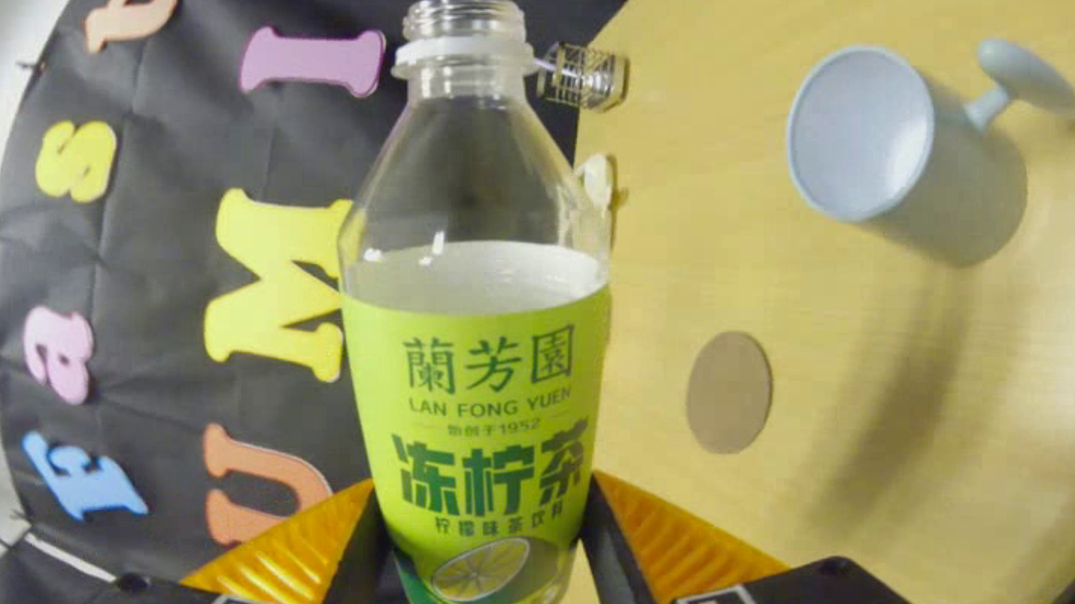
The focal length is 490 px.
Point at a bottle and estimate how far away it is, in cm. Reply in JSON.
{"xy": [476, 228], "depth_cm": 9.1}
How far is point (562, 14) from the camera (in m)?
0.76
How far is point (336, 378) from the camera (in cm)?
76.5
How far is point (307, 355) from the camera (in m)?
0.76
